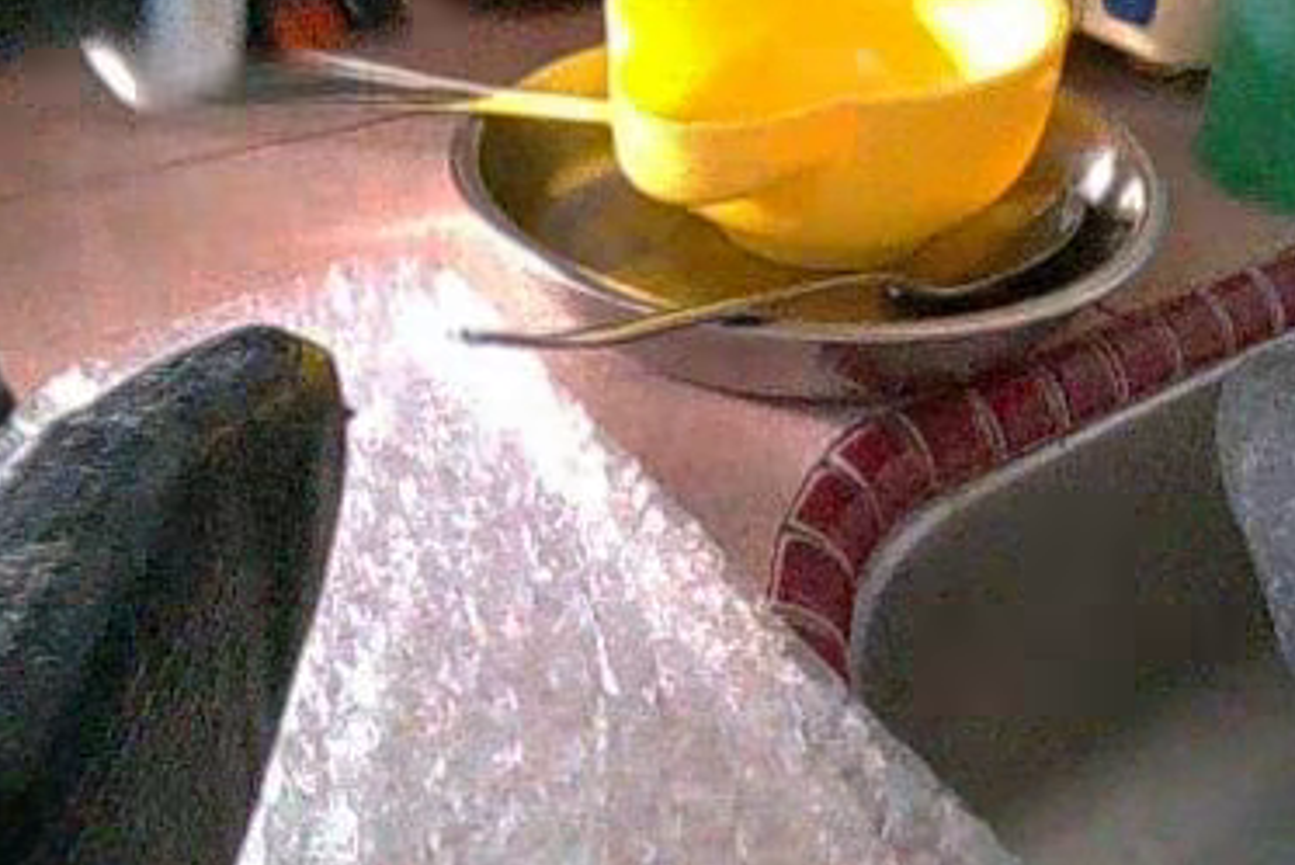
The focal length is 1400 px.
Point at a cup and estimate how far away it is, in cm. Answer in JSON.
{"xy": [841, 67], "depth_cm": 37.2}
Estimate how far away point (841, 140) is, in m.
0.284
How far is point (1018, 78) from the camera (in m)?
0.293
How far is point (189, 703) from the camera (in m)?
0.070
